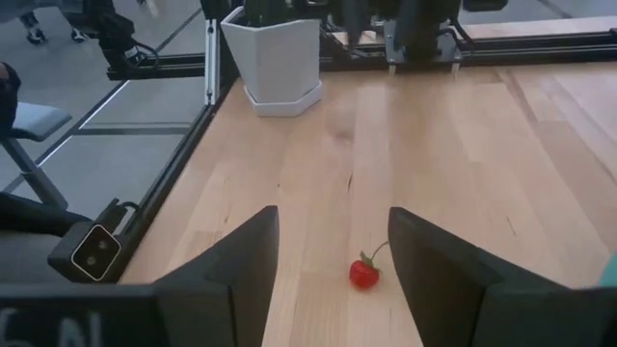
From fingertips to the strawberry, what's the distance?
Options: 101 cm | 19 cm | 33 cm | 58 cm

19 cm

